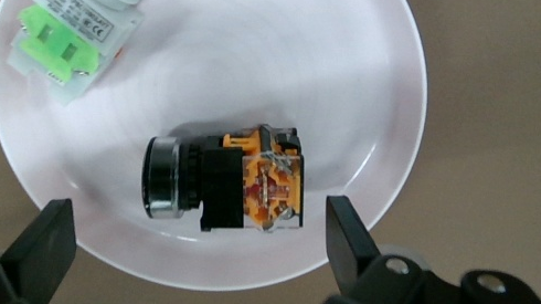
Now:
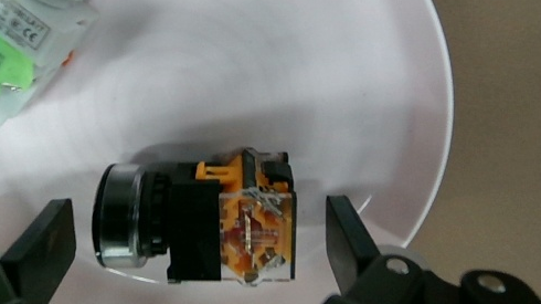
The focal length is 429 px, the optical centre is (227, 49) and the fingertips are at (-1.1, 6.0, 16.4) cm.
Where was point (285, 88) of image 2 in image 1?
[294, 75]
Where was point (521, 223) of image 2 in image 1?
[489, 184]
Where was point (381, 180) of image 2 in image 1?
[371, 148]
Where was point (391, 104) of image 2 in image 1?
[379, 87]
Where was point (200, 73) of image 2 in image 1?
[225, 63]
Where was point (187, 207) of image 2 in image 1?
[216, 167]
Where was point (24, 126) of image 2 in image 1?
[82, 107]
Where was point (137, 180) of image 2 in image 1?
[176, 149]
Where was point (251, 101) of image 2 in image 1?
[266, 85]
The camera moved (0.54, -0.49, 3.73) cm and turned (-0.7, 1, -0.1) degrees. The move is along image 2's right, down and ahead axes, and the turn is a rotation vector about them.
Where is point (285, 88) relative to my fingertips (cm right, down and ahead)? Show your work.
Match in image 1: (294, 75)
Lens distortion: small
With the camera's turn undone = (294, 75) rotated by (0.7, -1, 0.1) degrees = (286, 70)
Shift in y = 70 - 88 = -18 px
Pixels from centre = 70 - 49 = 21 px
Depth = (focal length * move down - pixels from centre * move ahead) / shift = (429 * (-0.49) - 21 * 3.73) / (-18) = (-210.21 - 78.33) / (-18) = -288.54 / (-18) = 16.0 cm
Right of the camera = (x - centre x) * depth / focal length = (285 - 227) * 16.0 / 429 = 2.2 cm
Down from the camera = (y - centre y) * depth / focal length = (88 - 49) * 16.0 / 429 = 1.5 cm
Offset = (right, down, depth) - fingertips = (2.2, 1.5, 16.0) - (-1.1, 6.0, 16.4) = (3.3, -4.5, -0.4) cm
Is that point where the fingertips would close? no
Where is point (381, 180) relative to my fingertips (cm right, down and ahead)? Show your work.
Match in image 1: (371, 148)
Lens distortion: small
With the camera's turn undone = (371, 148) rotated by (0.7, -1, 0.1) degrees = (362, 142)
Shift in y = 142 - 180 = -38 px
Pixels from centre = 142 - 49 = 93 px
Depth = (focal length * move down - pixels from centre * move ahead) / shift = (429 * (-0.49) - 93 * 3.73) / (-38) = (-210.21 - 346.89) / (-38) = -557.1 / (-38) = 14.7 cm
Right of the camera = (x - centre x) * depth / focal length = (381 - 227) * 14.7 / 429 = 5.3 cm
Down from the camera = (y - centre y) * depth / focal length = (180 - 49) * 14.7 / 429 = 4.5 cm
Offset = (right, down, depth) - fingertips = (5.3, 4.5, 14.7) - (-1.1, 6.0, 16.4) = (6.4, -1.5, -1.7) cm
Is that point where the fingertips would close? no
